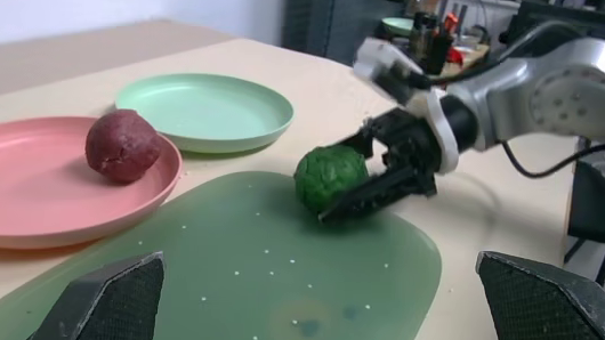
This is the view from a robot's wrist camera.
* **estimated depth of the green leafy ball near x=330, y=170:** 0.330 m
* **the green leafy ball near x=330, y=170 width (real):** 0.055 m
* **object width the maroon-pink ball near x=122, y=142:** 0.053 m
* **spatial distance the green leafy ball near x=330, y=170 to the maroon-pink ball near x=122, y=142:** 0.160 m
